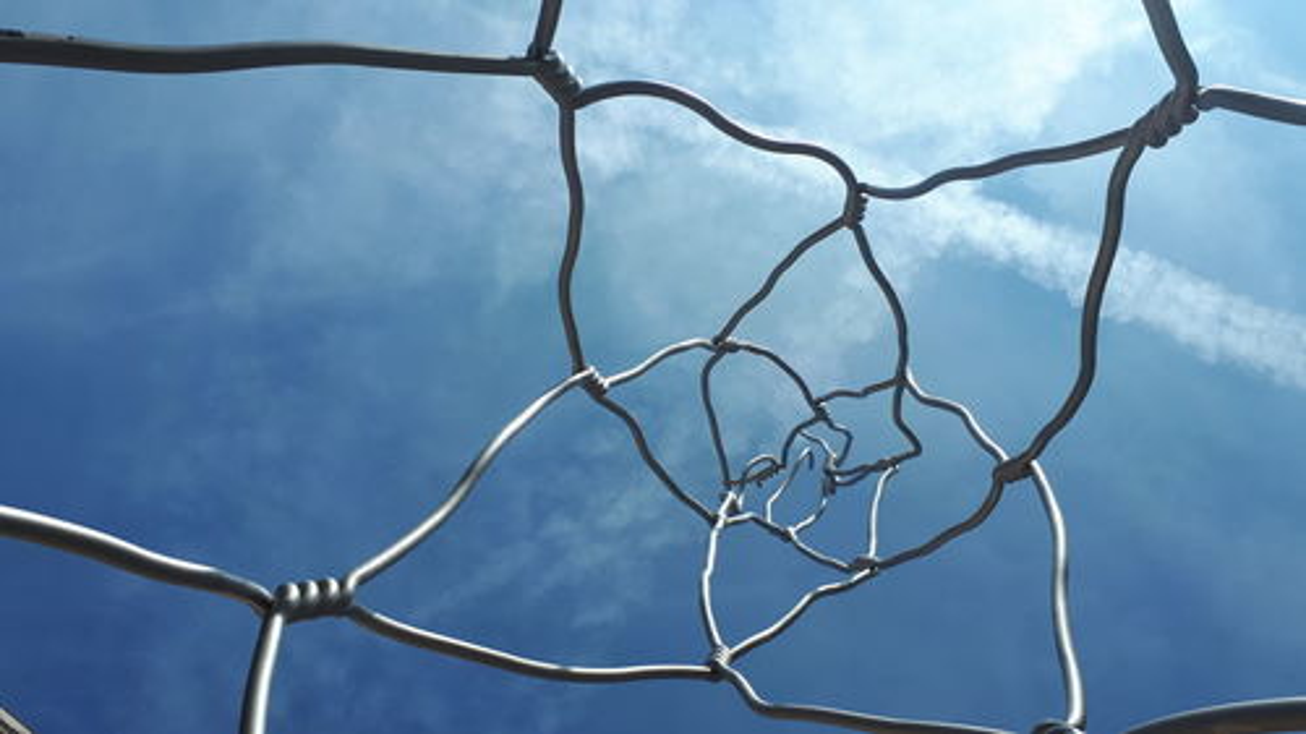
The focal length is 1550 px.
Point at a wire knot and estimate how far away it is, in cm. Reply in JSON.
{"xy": [312, 599], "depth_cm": 236.3}
